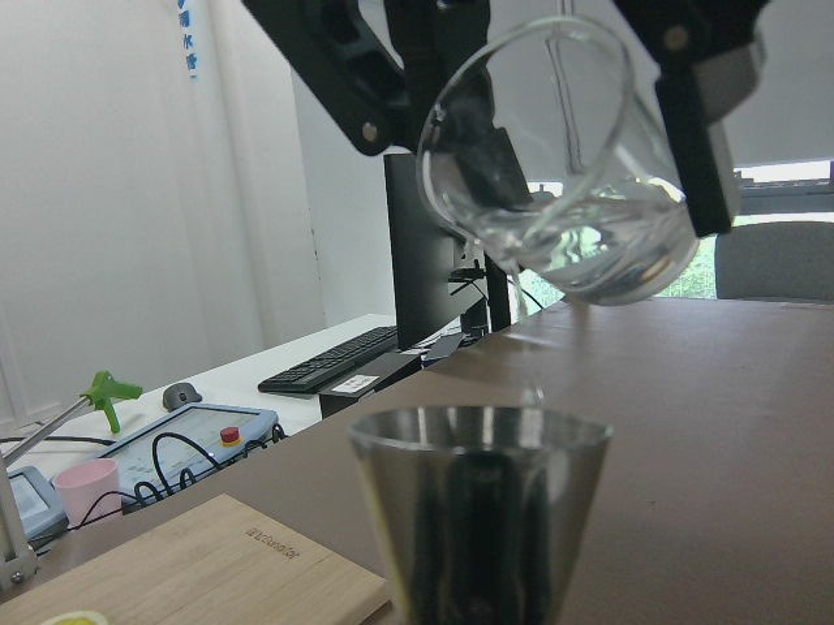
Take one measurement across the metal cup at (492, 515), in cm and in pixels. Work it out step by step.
Physical size ≈ 5.9 cm
Edges: (372, 515), (585, 515)
Size in pixels = 585 − 372 = 213 px
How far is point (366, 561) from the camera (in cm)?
51.0
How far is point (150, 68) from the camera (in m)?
2.51
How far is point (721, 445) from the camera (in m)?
0.64
